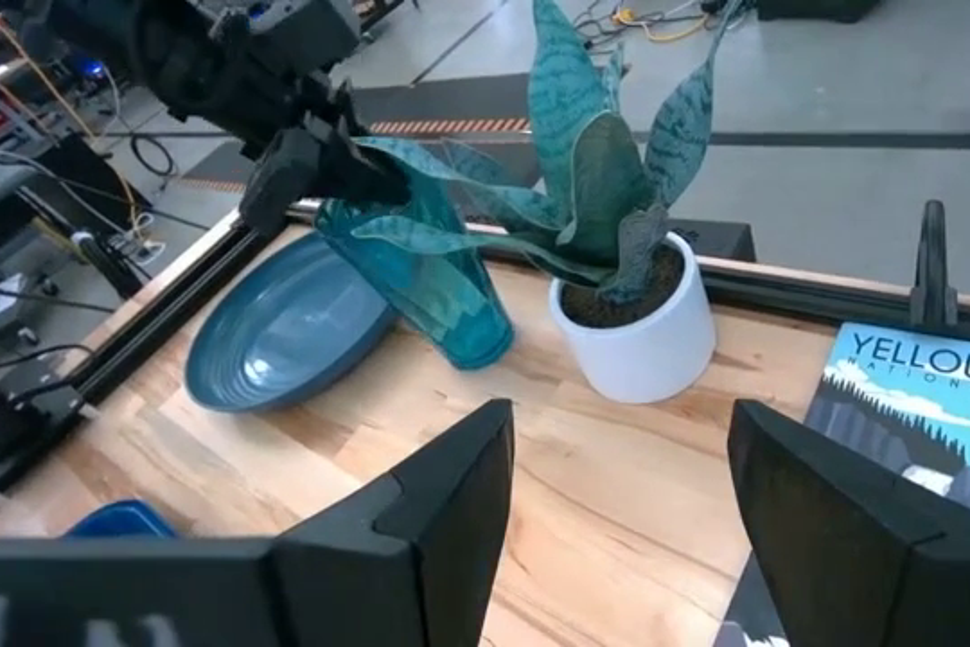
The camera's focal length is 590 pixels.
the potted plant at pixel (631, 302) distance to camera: 36.3 centimeters
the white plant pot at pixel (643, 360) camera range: 36.6 centimeters
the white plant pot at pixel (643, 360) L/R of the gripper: right
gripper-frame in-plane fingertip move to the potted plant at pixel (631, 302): right 2.8 centimeters, down 5.6 centimeters
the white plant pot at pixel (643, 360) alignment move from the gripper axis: right 3.6 centimeters, down 9.0 centimeters
